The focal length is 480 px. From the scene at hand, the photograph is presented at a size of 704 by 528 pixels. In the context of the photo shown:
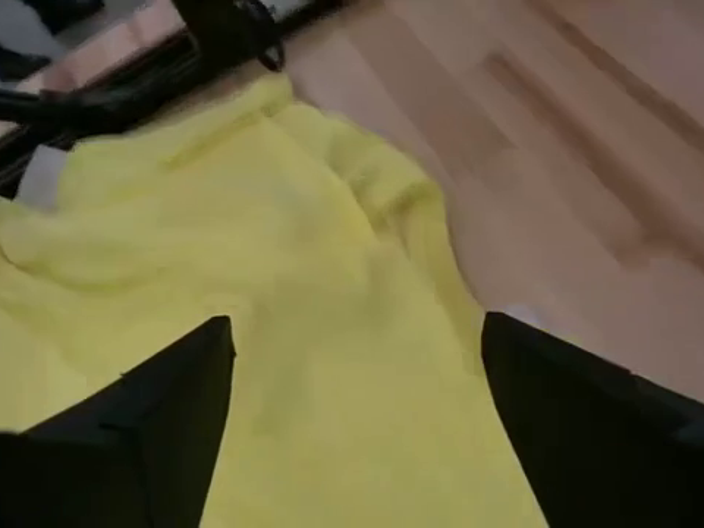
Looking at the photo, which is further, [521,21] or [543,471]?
[521,21]

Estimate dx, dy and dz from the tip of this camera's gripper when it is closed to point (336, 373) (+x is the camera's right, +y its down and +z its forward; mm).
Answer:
(-11, 37, 131)

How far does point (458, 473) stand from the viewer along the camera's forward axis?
0.688 feet

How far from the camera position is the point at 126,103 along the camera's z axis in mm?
417

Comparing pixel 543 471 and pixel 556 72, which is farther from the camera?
pixel 556 72

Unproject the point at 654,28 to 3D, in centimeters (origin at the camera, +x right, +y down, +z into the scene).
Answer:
(19.7, -15.4, 32.0)

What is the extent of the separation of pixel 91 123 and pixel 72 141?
0.083 ft

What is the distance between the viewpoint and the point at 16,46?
2051 millimetres

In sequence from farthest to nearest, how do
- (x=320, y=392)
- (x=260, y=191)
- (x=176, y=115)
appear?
(x=176, y=115) > (x=260, y=191) > (x=320, y=392)

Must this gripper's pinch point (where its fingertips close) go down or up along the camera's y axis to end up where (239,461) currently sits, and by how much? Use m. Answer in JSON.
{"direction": "down", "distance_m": 0.080}

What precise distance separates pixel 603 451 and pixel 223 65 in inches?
17.18

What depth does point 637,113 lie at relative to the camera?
29.6 cm

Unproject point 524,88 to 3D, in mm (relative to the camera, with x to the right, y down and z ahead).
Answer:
(116, -119, 328)

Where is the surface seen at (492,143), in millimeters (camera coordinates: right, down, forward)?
(91, -79, 316)

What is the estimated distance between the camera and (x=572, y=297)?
0.849ft

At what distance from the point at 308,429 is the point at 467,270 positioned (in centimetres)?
12.7

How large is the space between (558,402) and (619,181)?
0.795 ft

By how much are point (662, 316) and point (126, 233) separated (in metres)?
0.324

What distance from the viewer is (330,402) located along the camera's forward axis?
235 millimetres

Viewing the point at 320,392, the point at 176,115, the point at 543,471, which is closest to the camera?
the point at 543,471

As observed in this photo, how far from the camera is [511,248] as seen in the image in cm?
28.0

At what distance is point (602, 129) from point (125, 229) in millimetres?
319

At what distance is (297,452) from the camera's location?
0.230 metres

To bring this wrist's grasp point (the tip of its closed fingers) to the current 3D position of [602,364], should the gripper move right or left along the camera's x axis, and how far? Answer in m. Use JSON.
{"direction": "right", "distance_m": 0.040}

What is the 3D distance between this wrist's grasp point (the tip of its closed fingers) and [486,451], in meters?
0.131

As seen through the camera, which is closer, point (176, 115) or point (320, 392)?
point (320, 392)

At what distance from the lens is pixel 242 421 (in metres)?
0.241
